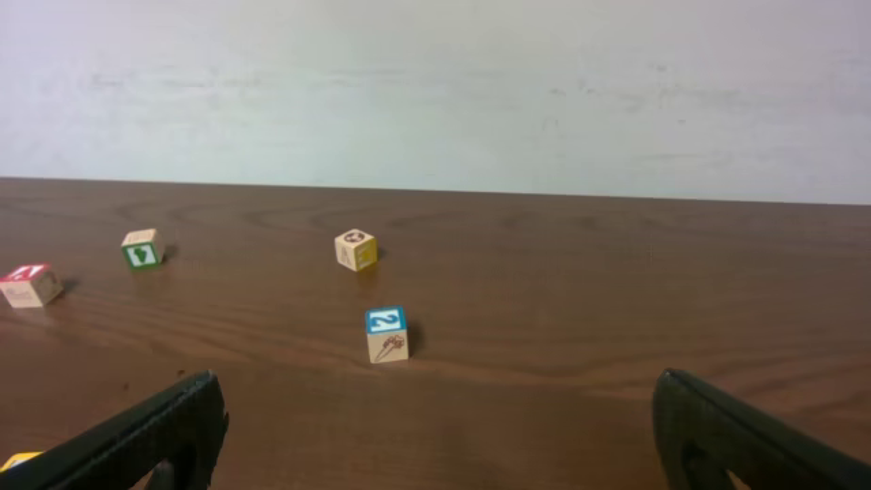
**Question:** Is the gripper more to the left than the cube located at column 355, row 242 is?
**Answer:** no

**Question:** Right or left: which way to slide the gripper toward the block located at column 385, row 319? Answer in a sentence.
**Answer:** To grasp the block located at column 385, row 319, the jaws have to slide left.

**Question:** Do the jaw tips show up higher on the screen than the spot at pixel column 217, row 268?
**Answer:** No.

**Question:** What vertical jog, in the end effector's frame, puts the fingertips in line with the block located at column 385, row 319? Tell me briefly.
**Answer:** You'd move 12.2 cm down.

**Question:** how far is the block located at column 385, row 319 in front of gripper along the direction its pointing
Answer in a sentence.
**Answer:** Ignoring sideways offset, the block located at column 385, row 319 is ahead of the fingertips along the gripper's axis by 21.2 cm.

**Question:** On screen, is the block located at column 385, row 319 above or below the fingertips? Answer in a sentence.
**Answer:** The block located at column 385, row 319 appears above the fingertips in the photo.

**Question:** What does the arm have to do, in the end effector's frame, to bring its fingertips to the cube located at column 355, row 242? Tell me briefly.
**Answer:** You'd move 7.8 cm left, 11.3 cm down and 33.3 cm forward.

